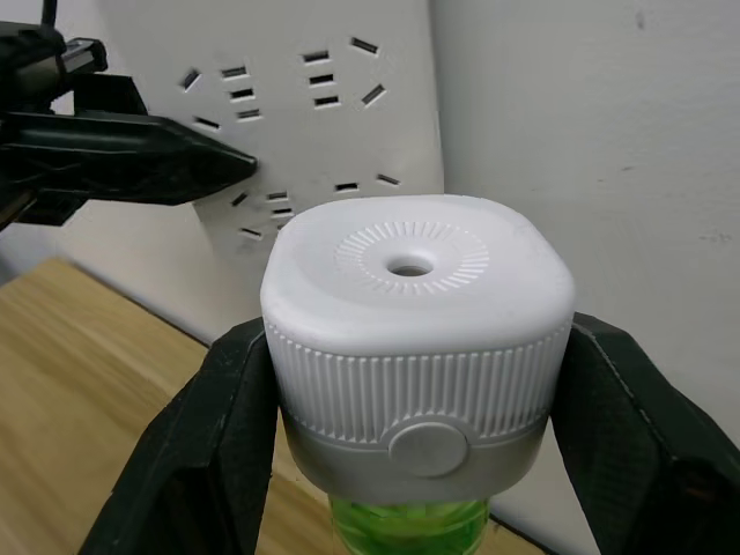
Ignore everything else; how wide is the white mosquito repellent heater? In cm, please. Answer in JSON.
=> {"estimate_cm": 5.0}
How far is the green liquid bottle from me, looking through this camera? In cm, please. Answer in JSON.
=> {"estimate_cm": 9.0}
